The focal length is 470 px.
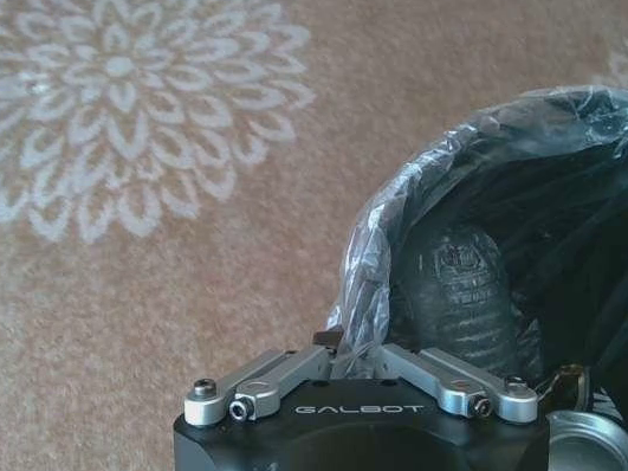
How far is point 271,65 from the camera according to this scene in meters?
0.551

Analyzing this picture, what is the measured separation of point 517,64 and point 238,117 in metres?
0.352

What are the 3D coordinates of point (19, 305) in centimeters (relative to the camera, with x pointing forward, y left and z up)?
(42.0, 26.5, -6.3)

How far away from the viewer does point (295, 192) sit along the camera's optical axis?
1.583 ft

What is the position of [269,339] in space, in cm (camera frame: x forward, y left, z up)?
(42.0, 4.0, -9.3)

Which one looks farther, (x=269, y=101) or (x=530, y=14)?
(x=530, y=14)

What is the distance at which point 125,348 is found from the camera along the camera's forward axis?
16.12 inches

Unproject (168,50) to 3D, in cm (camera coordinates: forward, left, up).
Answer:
(55.3, 17.3, 22.0)

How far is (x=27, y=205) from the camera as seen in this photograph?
46.1 cm

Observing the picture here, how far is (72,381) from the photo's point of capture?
39.6 cm

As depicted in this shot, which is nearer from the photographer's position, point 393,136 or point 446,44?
point 393,136

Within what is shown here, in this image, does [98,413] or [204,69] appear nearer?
[98,413]

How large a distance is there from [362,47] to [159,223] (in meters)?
0.324

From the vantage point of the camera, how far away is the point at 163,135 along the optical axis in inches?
19.79

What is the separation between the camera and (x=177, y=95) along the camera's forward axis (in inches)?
20.69

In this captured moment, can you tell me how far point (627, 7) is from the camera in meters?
0.628

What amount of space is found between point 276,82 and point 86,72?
0.709 ft

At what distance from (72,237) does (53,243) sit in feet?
0.058

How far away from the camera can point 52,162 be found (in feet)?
1.580

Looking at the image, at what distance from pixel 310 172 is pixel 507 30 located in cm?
34.2

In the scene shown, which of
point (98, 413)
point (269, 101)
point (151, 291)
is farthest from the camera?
point (269, 101)

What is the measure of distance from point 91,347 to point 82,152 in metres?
0.208

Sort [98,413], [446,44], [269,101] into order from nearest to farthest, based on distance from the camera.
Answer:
[98,413]
[269,101]
[446,44]
